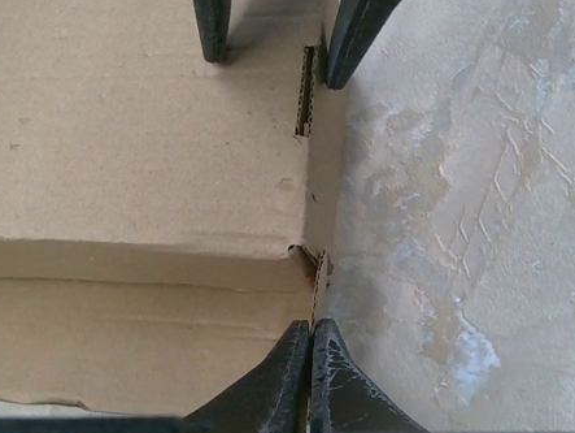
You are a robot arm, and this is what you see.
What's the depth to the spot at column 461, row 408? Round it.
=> 6 inches
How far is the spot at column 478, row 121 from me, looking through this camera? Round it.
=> 7 inches
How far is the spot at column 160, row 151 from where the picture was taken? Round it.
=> 6 inches
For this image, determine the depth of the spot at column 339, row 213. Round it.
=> 7 inches
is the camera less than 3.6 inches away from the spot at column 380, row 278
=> No
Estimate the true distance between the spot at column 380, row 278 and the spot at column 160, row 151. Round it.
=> 3 inches
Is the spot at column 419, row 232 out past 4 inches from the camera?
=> Yes
